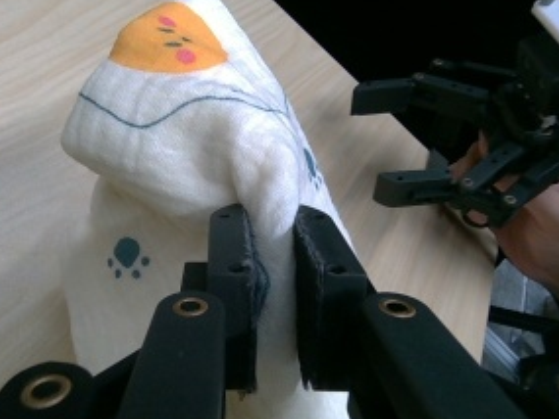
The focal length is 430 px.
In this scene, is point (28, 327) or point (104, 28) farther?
point (104, 28)

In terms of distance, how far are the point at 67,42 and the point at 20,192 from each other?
0.359ft

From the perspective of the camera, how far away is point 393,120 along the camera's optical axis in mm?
409

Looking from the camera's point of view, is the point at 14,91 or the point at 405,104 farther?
the point at 405,104

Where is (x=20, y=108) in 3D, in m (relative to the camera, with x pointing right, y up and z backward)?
(-0.130, 0.051, -0.201)

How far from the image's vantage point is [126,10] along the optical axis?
0.926 ft

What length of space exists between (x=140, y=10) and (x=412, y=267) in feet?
0.870

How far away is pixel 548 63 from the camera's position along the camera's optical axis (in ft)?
0.801

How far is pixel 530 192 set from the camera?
0.827 feet

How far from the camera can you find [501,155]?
0.841 ft

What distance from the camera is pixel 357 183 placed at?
12.94 inches

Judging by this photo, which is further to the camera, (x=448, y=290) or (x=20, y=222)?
(x=448, y=290)

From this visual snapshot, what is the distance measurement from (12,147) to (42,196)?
0.029 meters

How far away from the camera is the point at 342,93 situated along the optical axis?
1.264 feet

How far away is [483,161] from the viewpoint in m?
0.255

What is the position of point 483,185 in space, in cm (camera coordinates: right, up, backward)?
(11.1, 1.3, -24.8)

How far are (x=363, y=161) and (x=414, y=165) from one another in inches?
2.64

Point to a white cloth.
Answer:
(189,165)
